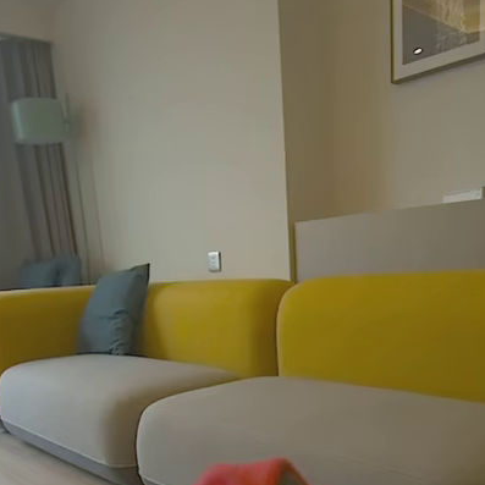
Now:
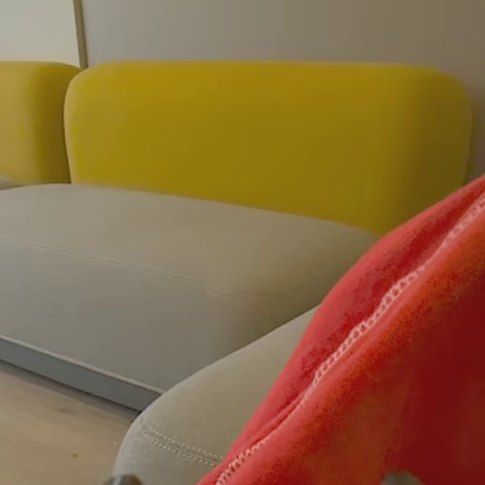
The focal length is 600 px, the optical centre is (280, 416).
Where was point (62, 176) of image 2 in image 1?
[272, 370]
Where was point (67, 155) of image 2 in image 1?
[277, 352]
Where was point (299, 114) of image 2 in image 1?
out of view
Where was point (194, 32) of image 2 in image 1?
[389, 248]
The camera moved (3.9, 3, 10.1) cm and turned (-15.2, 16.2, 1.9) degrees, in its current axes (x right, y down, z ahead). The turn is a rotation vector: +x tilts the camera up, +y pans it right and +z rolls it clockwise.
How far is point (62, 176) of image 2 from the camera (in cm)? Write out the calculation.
In image 1: (272, 370)
Lens distortion: small
Corrected for the turn = (272, 370) rotated by (15.2, -16.2, -1.9) degrees = (85, 198)
Disparity in x = 85 - 62 = 23 px
Pixels from centre = 85 - 280 = -195 px
Depth = (focal length * move right - pixels from centre * move ahead) / disparity = (600 * 3.9 - (-195) * 10.1) / 23 = (2340 - (-1969.5)) / 23 = 4309.5 / 23 = 187.4 cm
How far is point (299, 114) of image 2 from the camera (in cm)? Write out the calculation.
In image 1: out of view, so can't triangulate
Estimated depth: about 135.8 cm
